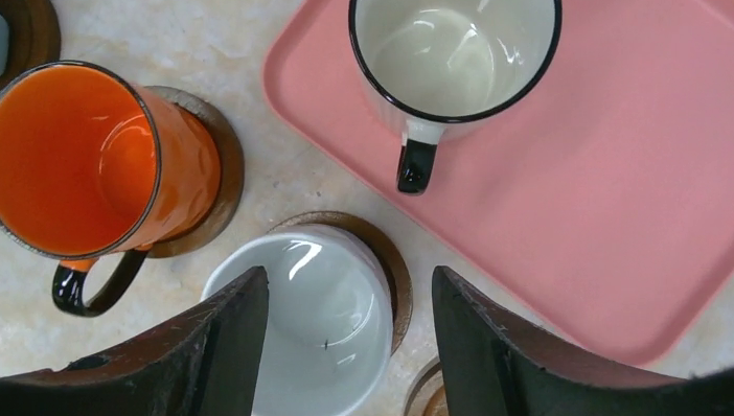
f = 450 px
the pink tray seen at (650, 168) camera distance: 11.1 inches
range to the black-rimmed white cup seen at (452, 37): 11.0 inches
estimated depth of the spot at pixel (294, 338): 11.1 inches
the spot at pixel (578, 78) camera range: 11.1 inches
